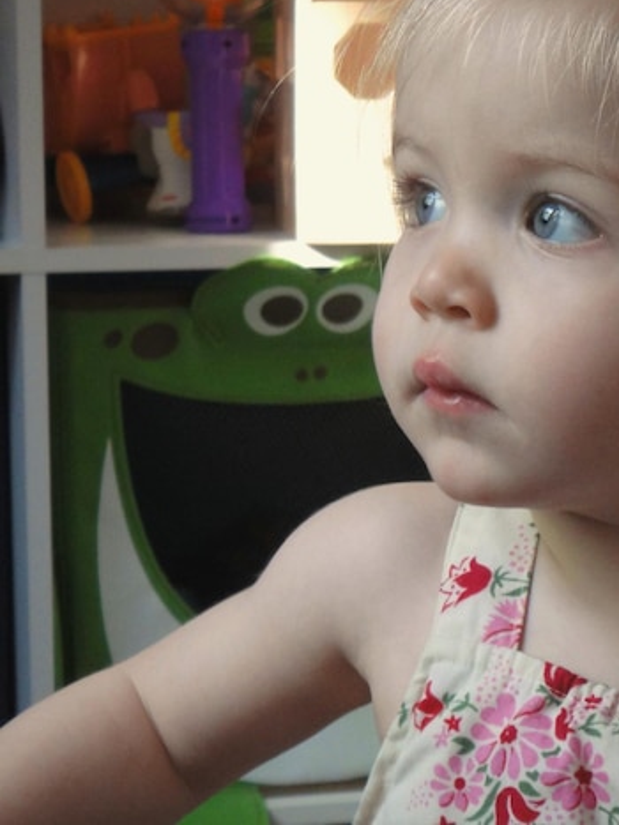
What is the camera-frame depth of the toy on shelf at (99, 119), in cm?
163.4
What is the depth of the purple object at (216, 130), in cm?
150.5
